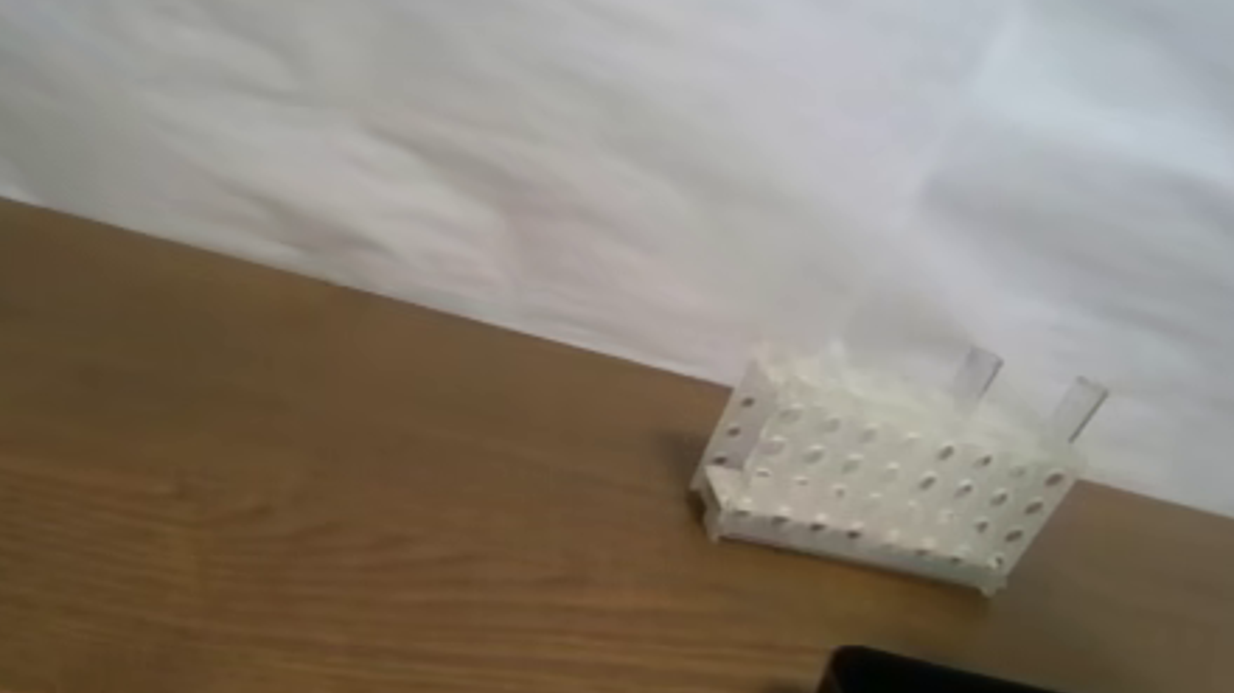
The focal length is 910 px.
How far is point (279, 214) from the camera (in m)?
0.607
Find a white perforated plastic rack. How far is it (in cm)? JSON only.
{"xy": [870, 469], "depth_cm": 46.9}
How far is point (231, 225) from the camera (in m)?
0.611
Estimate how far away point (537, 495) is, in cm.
47.3
